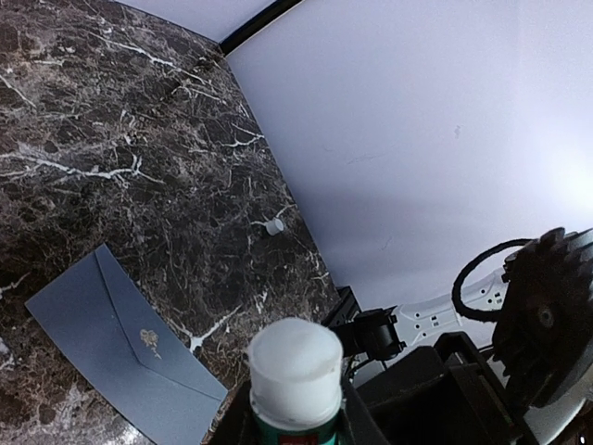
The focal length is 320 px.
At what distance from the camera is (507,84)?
530 millimetres

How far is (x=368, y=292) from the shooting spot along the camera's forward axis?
752mm

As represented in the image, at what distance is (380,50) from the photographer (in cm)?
64.1

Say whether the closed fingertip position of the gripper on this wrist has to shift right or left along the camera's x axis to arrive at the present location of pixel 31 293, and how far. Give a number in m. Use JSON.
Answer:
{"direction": "left", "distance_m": 0.221}

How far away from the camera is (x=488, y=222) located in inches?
23.69

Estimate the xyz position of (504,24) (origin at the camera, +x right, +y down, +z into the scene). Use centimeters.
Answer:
(48.4, -44.6, 50.0)

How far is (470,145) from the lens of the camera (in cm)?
59.5

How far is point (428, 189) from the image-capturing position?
2.139 ft

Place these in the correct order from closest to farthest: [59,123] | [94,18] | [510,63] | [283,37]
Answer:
[59,123] → [94,18] → [510,63] → [283,37]

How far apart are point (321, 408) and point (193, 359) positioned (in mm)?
300

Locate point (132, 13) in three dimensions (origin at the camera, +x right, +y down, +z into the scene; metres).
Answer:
(-0.296, -0.398, 0.460)

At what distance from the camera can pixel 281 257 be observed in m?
0.566

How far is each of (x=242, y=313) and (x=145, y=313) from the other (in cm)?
15.4

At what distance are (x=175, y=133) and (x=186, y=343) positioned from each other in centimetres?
30.6

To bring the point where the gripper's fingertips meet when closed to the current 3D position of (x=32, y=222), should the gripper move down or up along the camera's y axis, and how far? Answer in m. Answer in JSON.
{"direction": "up", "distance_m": 0.056}

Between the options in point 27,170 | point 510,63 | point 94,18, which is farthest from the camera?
point 510,63

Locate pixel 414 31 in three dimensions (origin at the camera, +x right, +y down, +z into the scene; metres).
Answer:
(0.288, -0.440, 0.596)

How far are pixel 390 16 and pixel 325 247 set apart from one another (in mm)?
590

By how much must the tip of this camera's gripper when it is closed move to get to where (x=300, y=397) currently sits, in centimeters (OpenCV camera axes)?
(0.0, -1.8, -3.3)

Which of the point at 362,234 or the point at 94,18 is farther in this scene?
the point at 362,234

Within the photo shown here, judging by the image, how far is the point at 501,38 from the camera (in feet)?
1.677

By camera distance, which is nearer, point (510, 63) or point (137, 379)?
point (137, 379)

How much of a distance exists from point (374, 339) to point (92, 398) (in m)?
0.417

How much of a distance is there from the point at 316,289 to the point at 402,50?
0.563 metres

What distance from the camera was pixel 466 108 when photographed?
583 mm

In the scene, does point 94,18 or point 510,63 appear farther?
point 510,63

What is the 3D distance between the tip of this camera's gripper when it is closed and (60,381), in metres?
0.230
